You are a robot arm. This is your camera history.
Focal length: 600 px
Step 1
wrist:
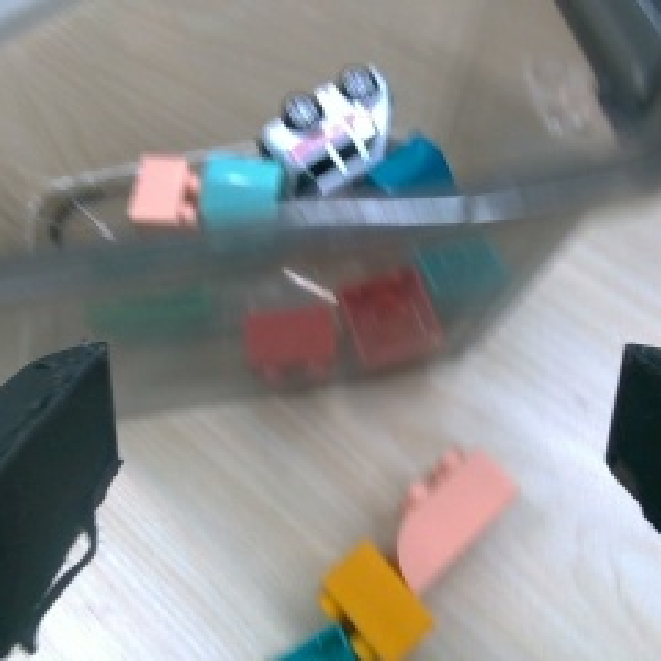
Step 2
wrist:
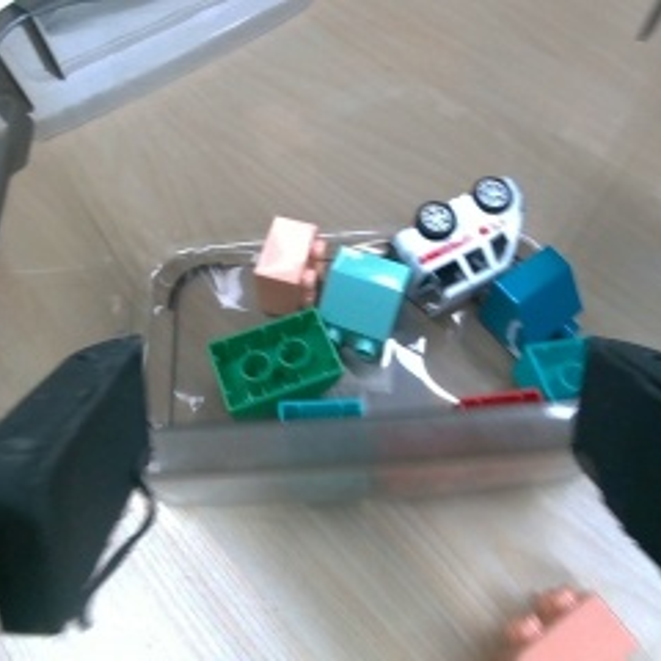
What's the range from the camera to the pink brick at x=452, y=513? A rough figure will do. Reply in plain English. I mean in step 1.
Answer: Roughly 189 millimeters from the viewpoint.
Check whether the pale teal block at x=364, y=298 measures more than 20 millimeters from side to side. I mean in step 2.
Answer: yep
